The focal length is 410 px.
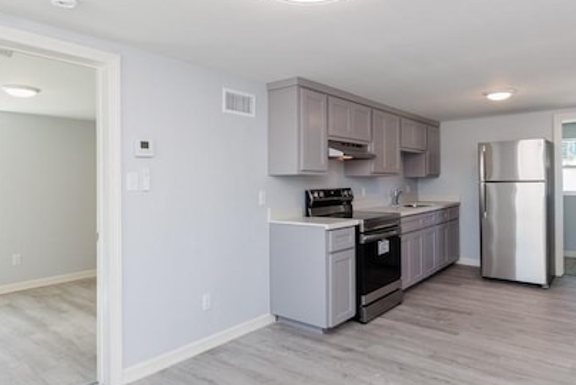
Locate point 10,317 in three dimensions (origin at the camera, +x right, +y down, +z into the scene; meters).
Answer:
(-2.73, 1.22, 4.35)

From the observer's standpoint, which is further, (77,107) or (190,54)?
(77,107)

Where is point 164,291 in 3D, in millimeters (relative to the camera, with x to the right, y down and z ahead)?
(-874, 702, 3069)

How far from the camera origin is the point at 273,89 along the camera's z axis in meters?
3.73

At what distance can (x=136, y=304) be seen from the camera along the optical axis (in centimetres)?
291

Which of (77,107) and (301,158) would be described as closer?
(301,158)

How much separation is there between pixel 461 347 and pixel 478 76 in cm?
224

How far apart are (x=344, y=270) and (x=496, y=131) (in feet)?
11.7

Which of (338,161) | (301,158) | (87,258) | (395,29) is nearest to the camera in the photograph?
(395,29)

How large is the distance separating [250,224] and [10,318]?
2623mm

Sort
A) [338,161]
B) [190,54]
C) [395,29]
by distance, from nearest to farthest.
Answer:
[395,29] < [190,54] < [338,161]

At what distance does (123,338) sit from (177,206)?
3.09 feet

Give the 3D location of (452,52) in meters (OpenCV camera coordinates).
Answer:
(1.17, -1.00, 2.83)

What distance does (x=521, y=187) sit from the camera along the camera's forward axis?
15.8 ft

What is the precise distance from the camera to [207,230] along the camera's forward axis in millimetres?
3350

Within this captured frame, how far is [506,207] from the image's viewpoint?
4.93 m

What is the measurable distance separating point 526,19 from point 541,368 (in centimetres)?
228

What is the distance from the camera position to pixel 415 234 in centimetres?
481

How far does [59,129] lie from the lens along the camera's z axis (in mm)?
5784

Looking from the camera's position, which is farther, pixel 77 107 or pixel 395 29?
pixel 77 107

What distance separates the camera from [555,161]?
5096 millimetres

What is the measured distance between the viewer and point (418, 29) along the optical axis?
7.86ft

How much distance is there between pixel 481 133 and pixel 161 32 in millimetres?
4861
